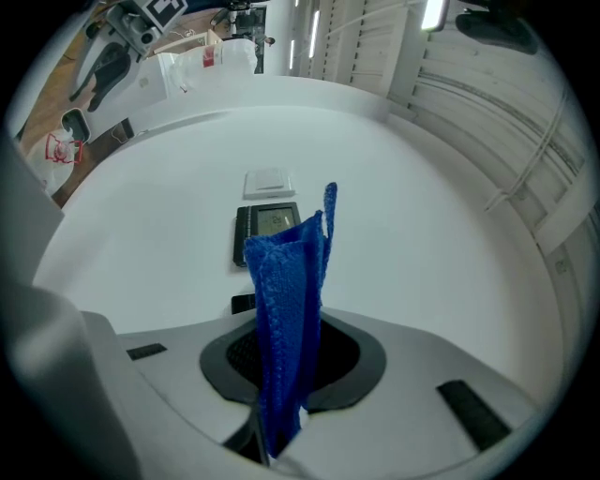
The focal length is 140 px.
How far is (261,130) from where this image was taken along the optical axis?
0.45m

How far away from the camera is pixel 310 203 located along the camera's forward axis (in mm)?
228

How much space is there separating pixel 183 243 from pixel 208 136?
0.51 m

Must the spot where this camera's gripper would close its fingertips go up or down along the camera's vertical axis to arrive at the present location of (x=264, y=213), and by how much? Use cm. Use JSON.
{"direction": "up", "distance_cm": 8.6}

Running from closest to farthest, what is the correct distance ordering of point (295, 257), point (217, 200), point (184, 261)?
point (295, 257) → point (184, 261) → point (217, 200)

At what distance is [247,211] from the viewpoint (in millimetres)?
188

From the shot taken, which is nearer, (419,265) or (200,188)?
(419,265)

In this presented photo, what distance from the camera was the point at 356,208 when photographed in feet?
0.77

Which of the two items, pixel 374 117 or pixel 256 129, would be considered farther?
pixel 374 117

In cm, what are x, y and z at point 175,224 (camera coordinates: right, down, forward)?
(-18.8, -1.9, 17.3)

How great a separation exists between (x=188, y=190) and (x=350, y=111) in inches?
60.10

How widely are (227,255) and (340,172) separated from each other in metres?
0.29

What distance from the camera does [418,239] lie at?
0.21m

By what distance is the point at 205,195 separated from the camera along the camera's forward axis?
0.715 ft

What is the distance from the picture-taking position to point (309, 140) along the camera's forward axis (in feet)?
1.36

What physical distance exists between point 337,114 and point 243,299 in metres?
1.29

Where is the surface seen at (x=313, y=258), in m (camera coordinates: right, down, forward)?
(0.008, 0.012, 0.081)

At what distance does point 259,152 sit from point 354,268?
354 millimetres

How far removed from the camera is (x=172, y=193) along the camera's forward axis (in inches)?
8.44

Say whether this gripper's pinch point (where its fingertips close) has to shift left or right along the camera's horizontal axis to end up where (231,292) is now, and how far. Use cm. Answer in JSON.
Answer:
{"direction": "left", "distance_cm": 6.4}

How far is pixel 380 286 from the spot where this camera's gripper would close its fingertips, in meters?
0.12

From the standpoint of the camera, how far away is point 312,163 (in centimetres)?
31.3

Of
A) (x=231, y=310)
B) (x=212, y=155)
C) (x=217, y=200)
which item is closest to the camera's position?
(x=231, y=310)

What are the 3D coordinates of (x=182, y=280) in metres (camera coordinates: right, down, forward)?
(-0.132, 0.049, 0.129)

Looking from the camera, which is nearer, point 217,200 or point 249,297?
point 249,297

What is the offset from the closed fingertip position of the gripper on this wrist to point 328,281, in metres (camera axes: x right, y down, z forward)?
(0.039, -0.002, 0.048)

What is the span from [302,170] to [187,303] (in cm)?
30.1
